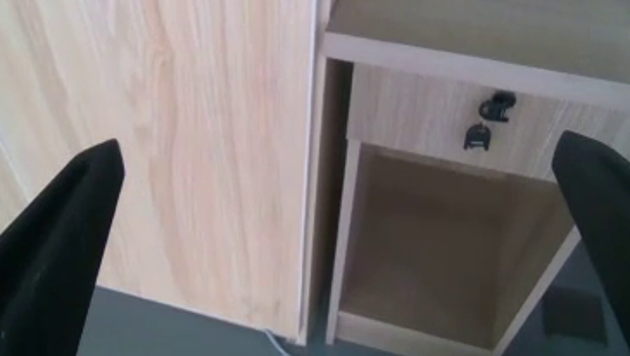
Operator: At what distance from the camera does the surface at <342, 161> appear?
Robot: About 0.79m from the camera.
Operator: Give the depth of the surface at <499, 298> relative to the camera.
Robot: Maybe 0.98m.
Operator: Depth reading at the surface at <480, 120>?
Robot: Roughly 0.57m from the viewpoint.
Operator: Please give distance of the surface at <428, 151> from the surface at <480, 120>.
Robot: ~0.07m
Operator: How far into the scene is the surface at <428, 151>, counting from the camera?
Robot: Close to 0.62m.
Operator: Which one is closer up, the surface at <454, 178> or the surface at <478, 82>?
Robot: The surface at <478, 82> is in front.
